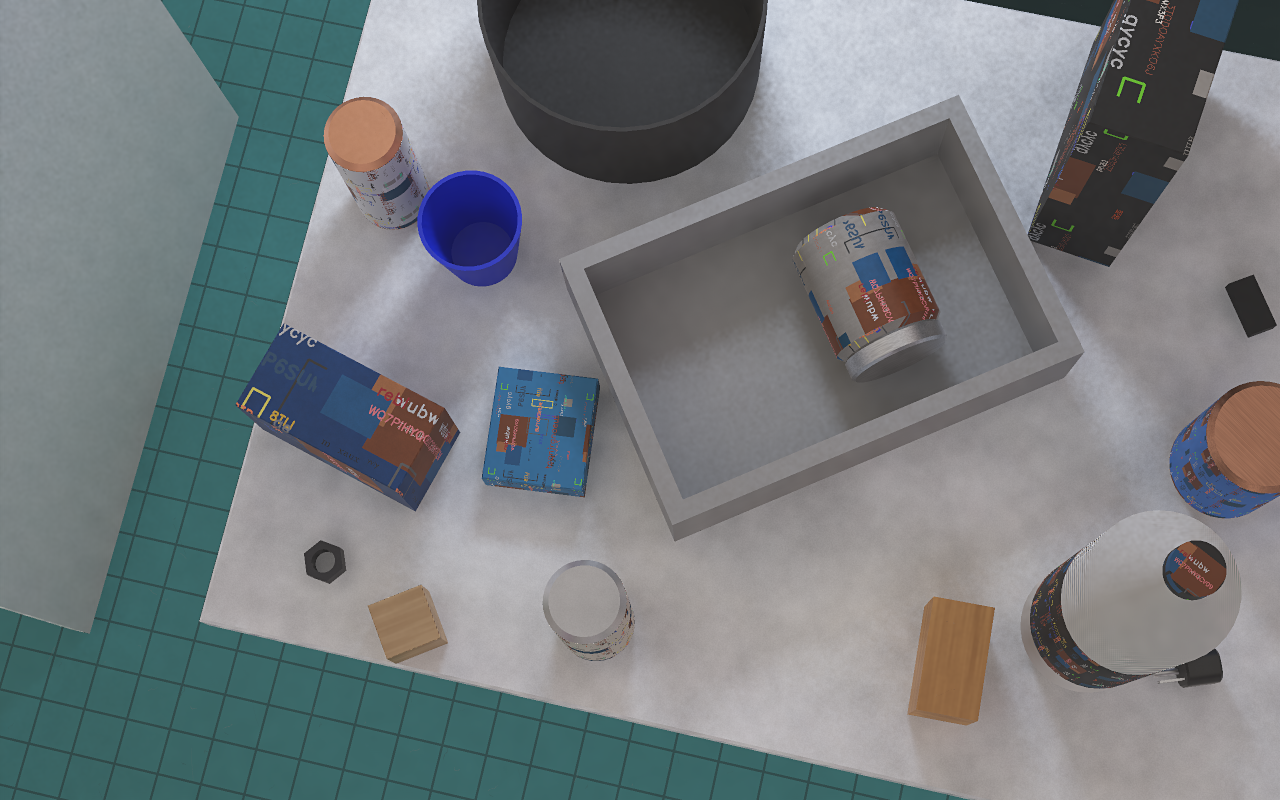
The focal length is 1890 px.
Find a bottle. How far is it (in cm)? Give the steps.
Location: (1132, 603)
Opposite edges: (1104, 532), (1154, 673)
Size in pixels = sqrt((1154 - 1104)^2 + (673 - 532)^2) = 150 px
Actual size ≈ 8.7 cm
Depth = focal length * actual size / size in pixels = 1890 * 8.7 / 150 = 109.6 cm
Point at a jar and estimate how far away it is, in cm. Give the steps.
Location: (869, 293)
Opposite edges: (835, 219), (903, 367)
Size in pixels = sqrt((903 - 835)^2 + (367 - 219)^2) = 163 px
Actual size ≈ 11.3 cm
Depth = focal length * actual size / size in pixels = 1890 * 11.3 / 163 = 131.0 cm
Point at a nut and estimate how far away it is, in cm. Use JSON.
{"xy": [314, 555], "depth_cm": 132.2}
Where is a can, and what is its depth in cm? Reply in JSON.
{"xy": [1231, 453], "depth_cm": 121.3}
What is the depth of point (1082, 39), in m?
1.395
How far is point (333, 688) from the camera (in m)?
1.971
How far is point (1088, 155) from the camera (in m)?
1.182
